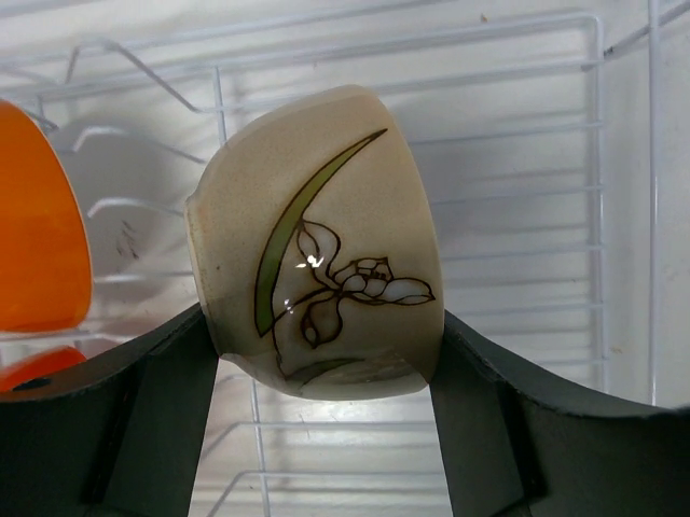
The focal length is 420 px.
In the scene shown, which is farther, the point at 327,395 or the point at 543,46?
the point at 543,46

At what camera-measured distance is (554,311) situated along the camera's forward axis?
23.5 centimetres

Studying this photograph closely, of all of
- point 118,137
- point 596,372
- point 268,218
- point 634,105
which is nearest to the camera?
point 268,218

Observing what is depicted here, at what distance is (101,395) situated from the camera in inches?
2.86

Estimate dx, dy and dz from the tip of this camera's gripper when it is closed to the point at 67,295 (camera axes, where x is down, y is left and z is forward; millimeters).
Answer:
(-2, 121, 43)

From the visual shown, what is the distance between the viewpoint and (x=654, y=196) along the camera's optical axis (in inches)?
8.56

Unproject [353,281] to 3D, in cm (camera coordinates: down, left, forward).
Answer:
(0.5, -0.3, 11.0)

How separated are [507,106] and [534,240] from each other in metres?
0.074

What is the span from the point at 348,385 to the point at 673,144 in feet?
0.705

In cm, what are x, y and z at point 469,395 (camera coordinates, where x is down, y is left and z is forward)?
(3.1, -2.9, 9.7)

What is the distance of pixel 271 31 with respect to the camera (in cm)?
23.5

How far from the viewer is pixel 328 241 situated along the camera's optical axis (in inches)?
4.32

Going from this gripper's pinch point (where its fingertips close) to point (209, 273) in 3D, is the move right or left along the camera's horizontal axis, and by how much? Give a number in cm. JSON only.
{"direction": "left", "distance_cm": 3.1}

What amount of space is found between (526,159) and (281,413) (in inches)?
8.22

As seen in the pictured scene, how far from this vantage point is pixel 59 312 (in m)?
0.196

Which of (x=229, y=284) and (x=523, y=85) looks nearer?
(x=229, y=284)

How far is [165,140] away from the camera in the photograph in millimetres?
253

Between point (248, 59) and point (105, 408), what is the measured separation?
0.218 m

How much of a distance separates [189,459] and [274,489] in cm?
18.9

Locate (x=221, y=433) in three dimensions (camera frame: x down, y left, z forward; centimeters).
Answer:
(11.3, 8.0, 27.6)

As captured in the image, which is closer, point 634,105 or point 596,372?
point 634,105

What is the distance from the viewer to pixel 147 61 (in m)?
0.248

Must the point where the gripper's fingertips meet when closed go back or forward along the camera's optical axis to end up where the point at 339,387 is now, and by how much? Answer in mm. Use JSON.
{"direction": "back", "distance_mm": 29}

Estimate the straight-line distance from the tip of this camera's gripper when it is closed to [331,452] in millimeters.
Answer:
157

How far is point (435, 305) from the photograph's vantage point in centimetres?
11.3

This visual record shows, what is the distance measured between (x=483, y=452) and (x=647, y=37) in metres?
0.231

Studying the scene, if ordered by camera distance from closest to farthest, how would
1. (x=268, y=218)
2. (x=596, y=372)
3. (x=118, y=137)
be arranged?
(x=268, y=218) < (x=596, y=372) < (x=118, y=137)
